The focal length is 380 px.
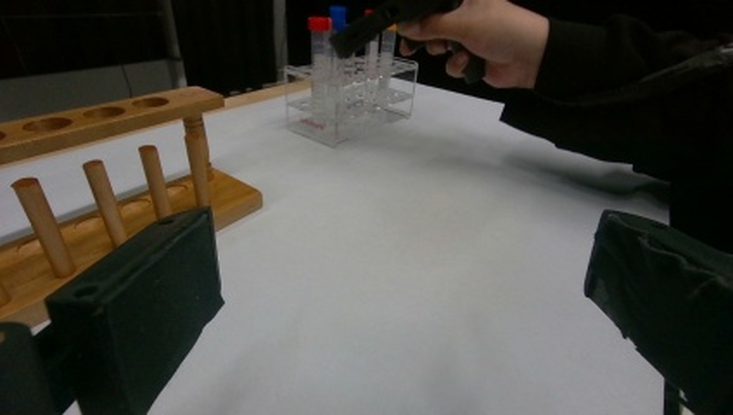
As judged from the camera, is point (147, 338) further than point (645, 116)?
No

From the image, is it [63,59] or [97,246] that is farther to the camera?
[63,59]

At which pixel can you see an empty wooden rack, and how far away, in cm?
[104, 197], 21.1 cm

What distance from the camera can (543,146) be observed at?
465mm

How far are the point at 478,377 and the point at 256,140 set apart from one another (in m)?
0.338

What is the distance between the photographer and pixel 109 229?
0.222 meters

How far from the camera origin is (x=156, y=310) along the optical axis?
66mm

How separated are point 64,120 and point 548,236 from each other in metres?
0.344

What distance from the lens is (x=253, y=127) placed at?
1.500 feet

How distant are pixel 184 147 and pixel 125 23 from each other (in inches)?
68.44

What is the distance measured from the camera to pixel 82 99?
4.853 ft

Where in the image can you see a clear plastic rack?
(313, 116)

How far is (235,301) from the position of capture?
0.731 ft

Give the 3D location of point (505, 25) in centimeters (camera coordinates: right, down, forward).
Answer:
(12.0, -15.8, 32.2)

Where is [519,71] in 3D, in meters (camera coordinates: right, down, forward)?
(0.141, -0.126, 0.345)

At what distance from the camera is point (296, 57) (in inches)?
60.78

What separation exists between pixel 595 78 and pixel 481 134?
0.172m

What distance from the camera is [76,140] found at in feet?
0.695

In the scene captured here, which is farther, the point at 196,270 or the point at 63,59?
the point at 63,59
